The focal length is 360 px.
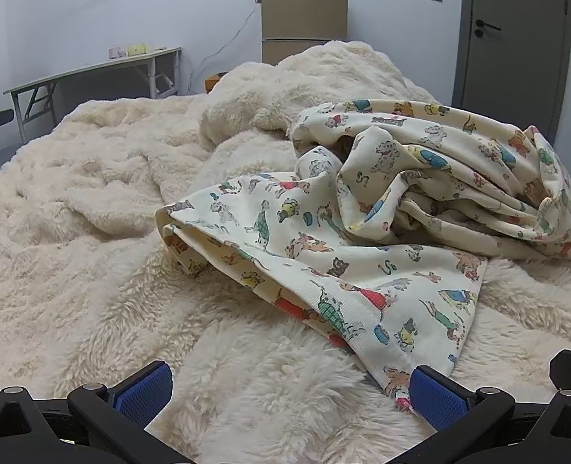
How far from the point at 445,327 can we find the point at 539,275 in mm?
95

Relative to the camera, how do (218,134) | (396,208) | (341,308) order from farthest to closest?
(218,134) → (396,208) → (341,308)

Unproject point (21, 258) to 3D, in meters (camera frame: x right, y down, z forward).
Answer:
(-0.423, 0.027, 0.468)

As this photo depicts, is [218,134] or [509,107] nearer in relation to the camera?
[218,134]

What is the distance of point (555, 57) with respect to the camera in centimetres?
150.9

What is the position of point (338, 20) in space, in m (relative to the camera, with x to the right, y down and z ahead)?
(0.231, -0.974, 1.440)

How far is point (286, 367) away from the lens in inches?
5.29

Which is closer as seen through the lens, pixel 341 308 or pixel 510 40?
pixel 341 308

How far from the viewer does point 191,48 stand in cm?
184.9

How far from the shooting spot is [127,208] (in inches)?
20.15

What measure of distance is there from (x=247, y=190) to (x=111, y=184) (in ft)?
1.70

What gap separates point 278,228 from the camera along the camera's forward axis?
0.20 m

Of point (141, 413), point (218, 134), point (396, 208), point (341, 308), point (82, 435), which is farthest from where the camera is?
point (218, 134)

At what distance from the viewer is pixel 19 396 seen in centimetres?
7.4

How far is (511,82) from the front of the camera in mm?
1668

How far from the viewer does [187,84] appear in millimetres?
1966

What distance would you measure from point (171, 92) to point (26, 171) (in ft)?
4.26

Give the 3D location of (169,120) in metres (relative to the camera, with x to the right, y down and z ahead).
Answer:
(-0.332, -0.327, 0.979)

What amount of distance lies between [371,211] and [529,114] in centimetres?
220.9

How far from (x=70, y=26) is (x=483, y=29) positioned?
2417mm

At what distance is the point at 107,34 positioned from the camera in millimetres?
1772

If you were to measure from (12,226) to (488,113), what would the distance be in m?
2.23

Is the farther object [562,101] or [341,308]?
[562,101]
